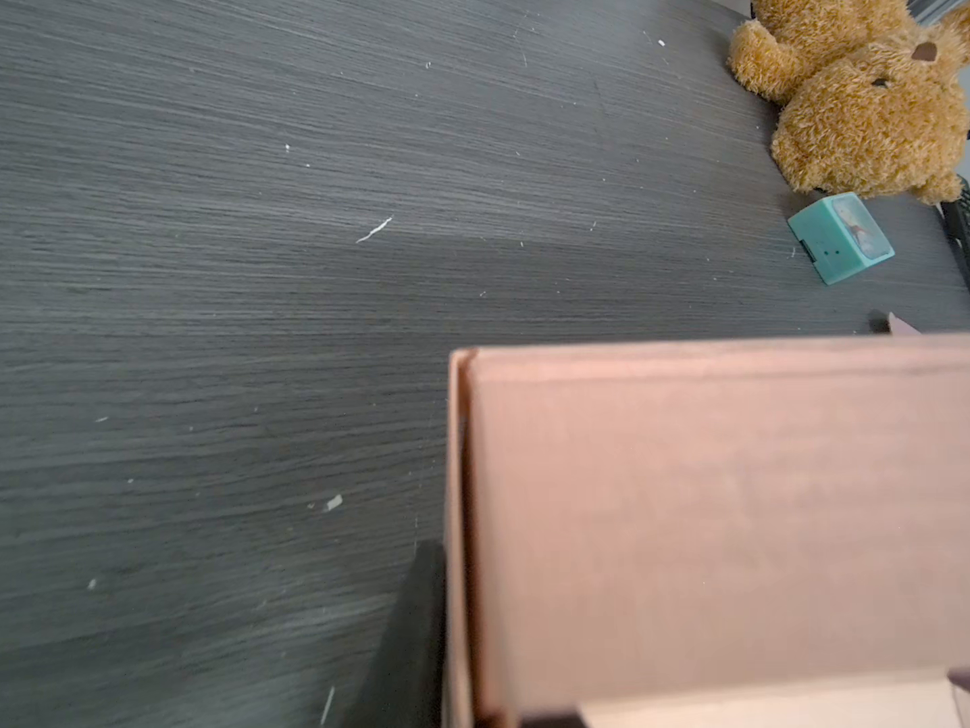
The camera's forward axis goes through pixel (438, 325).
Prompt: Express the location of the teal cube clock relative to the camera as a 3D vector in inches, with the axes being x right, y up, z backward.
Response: (11.8, 2.0, -13.9)

